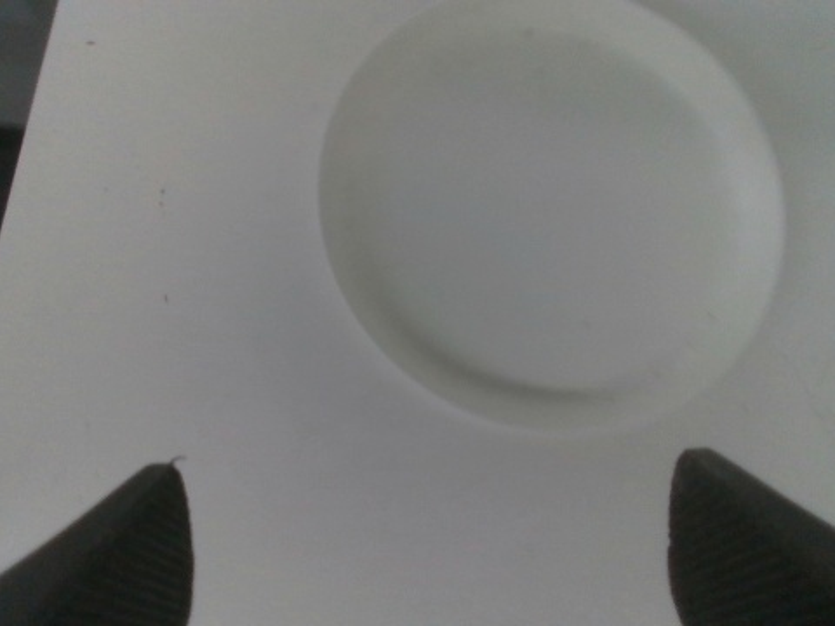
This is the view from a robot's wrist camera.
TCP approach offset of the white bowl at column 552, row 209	22.5cm
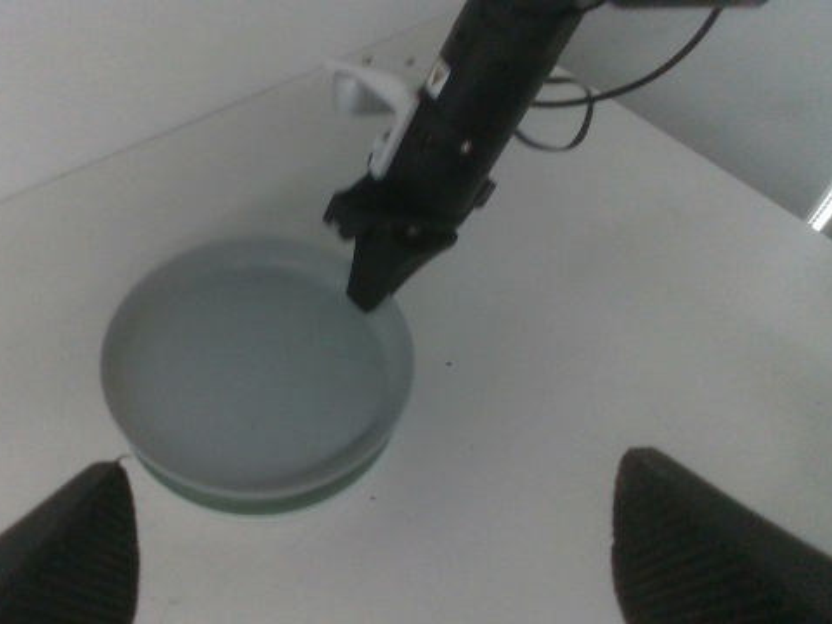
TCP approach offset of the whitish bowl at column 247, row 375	36.4cm
